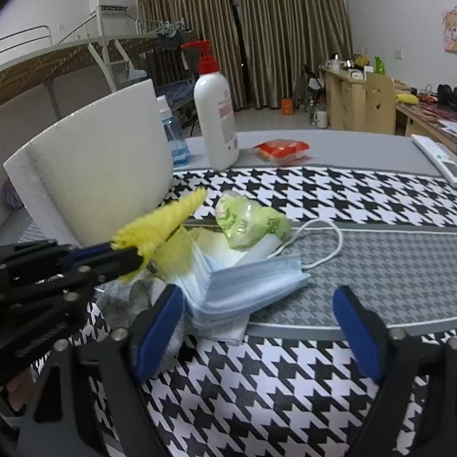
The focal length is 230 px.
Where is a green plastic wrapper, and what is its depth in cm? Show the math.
Position in the image: (253, 221)
Edge pixels: (238, 250), (259, 203)
Span in the image = √((259 - 238)² + (250 - 203)²) = 51 px
True span ≈ 4.6 cm
Depth = focal length × true span / span in the image = 230 × 4.6 / 51 = 20.7 cm
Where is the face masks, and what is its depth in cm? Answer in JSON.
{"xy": [246, 286], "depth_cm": 14.4}
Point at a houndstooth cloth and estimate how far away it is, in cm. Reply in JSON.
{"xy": [331, 383], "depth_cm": 11.7}
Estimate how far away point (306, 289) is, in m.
0.175
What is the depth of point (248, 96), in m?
3.434
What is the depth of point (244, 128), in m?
2.715
